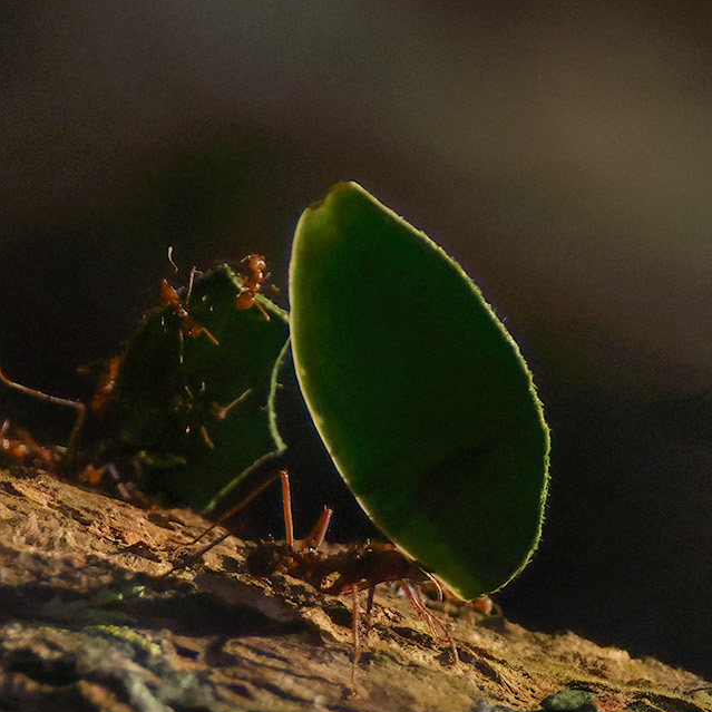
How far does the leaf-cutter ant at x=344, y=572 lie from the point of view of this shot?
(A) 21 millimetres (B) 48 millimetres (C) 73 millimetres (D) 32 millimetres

(B)

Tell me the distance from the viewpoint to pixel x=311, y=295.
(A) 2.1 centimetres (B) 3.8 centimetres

(B)

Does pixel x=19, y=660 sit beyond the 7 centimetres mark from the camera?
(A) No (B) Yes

(A)

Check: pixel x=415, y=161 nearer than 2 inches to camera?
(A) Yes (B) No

(B)

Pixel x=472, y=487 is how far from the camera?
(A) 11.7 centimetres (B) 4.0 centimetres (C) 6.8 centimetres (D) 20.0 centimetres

(B)

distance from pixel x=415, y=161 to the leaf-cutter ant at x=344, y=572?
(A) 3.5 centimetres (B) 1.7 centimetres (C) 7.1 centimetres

(A)

